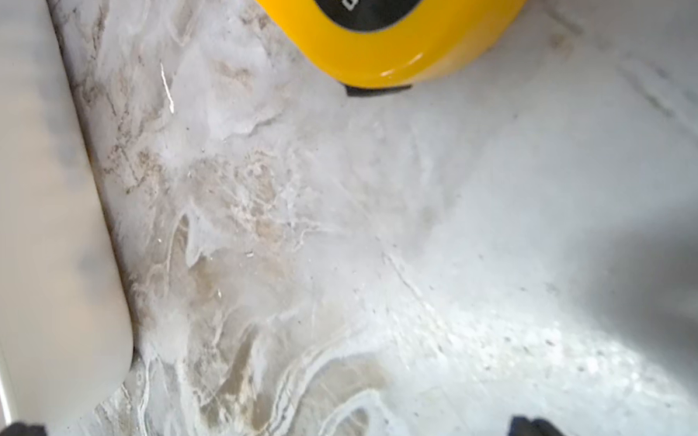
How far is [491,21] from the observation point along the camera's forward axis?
0.312ft

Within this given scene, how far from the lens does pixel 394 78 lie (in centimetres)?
10.2

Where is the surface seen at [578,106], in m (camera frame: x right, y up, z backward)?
(0.044, 0.021, -0.108)

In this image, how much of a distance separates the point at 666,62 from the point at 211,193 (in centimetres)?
14.1

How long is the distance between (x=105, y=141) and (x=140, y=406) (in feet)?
0.43

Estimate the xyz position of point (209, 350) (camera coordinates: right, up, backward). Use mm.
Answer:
(-59, -50, -217)

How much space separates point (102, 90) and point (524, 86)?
0.18 meters

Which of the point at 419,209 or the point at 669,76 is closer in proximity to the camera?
the point at 669,76

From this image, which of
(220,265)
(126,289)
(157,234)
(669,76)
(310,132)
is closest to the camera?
(669,76)

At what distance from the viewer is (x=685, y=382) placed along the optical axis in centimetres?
11.3

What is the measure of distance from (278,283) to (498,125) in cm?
9.1

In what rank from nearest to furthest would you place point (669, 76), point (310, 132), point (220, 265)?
point (669, 76) → point (310, 132) → point (220, 265)

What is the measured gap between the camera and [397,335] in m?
0.15

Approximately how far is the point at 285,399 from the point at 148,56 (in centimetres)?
13.0

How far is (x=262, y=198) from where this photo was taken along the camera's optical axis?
17.2 centimetres

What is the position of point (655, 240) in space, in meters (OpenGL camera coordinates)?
(0.057, -0.003, -0.109)

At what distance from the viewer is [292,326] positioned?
0.18 metres

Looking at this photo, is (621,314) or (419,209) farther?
(419,209)

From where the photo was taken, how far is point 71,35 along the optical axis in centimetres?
22.2

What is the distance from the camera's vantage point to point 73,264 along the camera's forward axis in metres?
0.21

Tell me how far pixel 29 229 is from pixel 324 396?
0.13m

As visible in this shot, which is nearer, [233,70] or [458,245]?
[458,245]

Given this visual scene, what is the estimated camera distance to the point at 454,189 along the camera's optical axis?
13.0cm
